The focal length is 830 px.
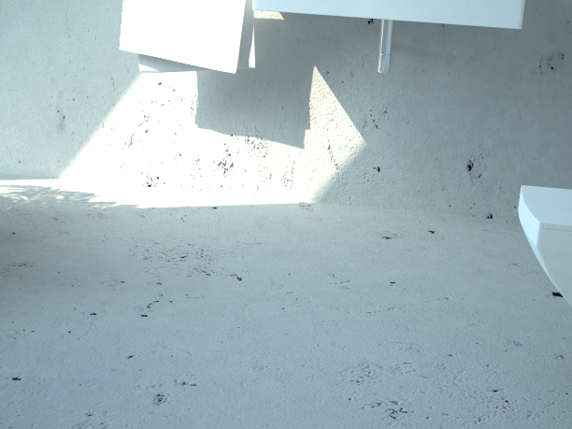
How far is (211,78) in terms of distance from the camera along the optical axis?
296 centimetres

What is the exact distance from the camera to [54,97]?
10.1 ft

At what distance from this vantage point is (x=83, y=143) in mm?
3107

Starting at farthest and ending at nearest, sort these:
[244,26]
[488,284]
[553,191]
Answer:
[244,26], [488,284], [553,191]

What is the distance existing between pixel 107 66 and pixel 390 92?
1.02 meters

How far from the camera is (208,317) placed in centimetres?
200

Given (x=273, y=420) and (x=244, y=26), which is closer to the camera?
(x=273, y=420)

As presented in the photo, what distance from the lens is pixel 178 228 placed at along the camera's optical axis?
2650mm

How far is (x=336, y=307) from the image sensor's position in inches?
82.5

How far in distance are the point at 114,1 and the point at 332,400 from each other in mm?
1851

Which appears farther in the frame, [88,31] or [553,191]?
[88,31]

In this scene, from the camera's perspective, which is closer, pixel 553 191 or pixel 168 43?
pixel 553 191

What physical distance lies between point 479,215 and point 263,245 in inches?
34.4

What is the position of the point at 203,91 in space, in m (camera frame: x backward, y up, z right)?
(-2.98, 0.44, -0.30)

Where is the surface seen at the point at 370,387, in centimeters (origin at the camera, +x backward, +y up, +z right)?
(-170, -35, 17)

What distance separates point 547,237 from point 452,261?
98 centimetres

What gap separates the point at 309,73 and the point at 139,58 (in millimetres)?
584

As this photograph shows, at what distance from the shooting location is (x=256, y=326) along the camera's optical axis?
196 centimetres

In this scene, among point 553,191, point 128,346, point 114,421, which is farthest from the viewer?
point 128,346

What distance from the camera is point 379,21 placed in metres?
2.81

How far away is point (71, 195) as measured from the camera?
9.66 feet

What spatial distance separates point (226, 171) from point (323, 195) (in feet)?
1.21

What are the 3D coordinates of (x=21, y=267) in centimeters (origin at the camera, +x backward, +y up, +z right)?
(-226, -14, -70)
